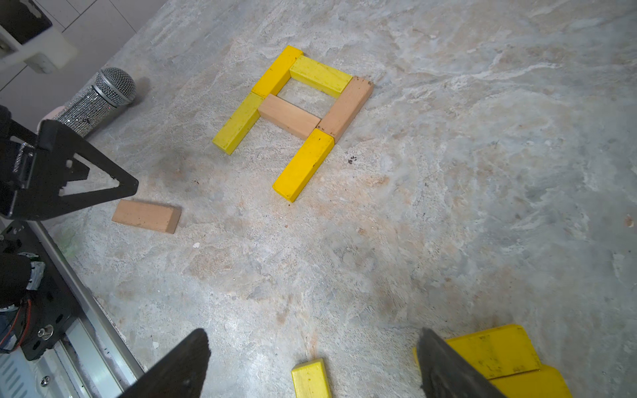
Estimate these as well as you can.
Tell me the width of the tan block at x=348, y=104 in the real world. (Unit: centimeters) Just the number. 3.3
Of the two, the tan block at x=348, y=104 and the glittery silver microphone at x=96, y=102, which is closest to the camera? tan block
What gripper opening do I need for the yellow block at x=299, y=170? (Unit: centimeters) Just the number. 3.3
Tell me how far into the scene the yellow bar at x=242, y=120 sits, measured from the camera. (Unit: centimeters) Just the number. 31.3
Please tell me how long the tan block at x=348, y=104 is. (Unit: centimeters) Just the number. 8.7
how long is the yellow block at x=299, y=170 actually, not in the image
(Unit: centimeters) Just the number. 9.2
